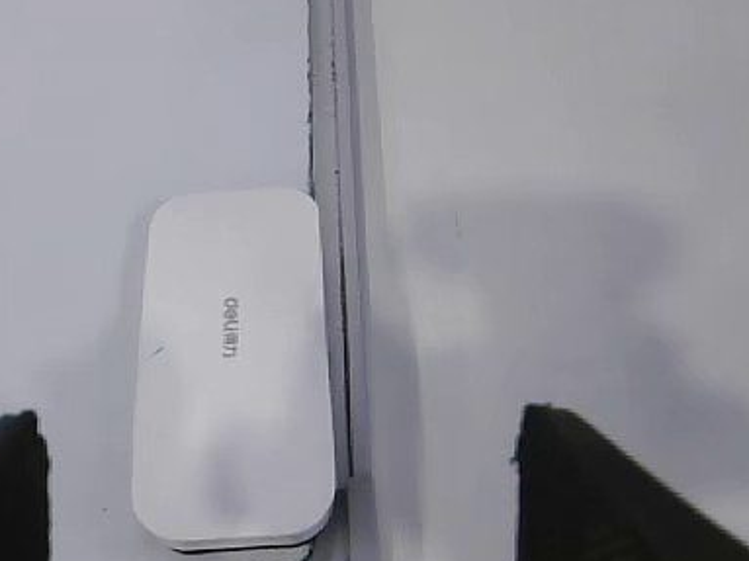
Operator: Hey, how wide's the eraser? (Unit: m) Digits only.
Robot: 0.060
